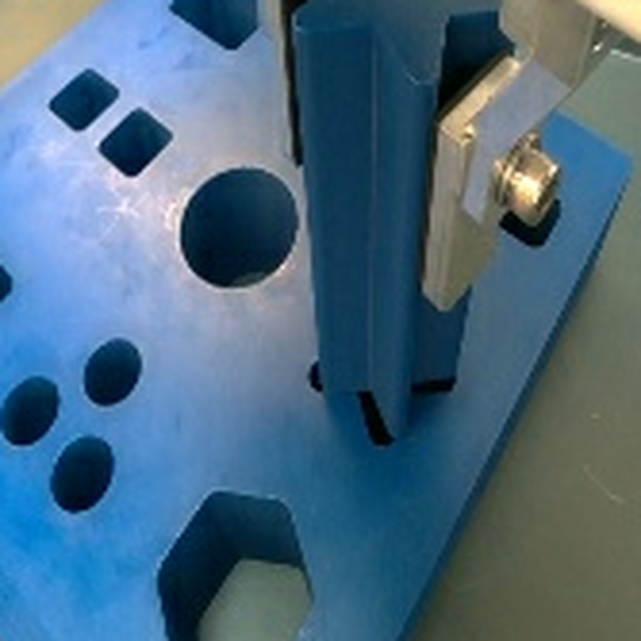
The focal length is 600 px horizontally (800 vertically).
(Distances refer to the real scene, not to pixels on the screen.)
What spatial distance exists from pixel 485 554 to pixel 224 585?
9.5cm

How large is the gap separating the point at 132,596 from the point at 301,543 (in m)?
0.048

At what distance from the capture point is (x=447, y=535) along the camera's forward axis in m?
0.171

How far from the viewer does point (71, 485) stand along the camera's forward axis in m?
0.193

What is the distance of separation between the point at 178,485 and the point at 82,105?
0.498 ft

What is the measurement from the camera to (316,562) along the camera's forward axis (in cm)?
16.9

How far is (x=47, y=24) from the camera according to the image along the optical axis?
35.8 cm

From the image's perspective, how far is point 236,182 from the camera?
0.237 metres

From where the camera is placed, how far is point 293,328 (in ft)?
0.662

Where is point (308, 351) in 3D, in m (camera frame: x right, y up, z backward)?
(-0.004, -0.008, -0.198)

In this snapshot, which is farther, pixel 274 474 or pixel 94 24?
pixel 94 24

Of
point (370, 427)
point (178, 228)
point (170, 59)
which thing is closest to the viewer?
point (370, 427)

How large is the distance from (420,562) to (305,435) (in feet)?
0.146

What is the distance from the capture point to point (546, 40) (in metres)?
0.091

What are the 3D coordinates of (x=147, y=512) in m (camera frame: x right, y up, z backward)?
(-0.050, -0.042, -0.178)

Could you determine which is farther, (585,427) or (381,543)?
(585,427)

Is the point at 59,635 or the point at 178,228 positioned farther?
the point at 178,228

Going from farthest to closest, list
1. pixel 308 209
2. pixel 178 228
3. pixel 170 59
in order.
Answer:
1. pixel 170 59
2. pixel 178 228
3. pixel 308 209

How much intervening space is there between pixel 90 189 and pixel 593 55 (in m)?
0.194

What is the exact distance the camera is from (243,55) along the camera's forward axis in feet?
0.856

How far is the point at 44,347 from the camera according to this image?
204 mm

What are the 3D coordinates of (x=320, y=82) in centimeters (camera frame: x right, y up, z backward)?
(0.0, 3.6, -12.1)

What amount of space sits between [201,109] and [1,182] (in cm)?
7.9
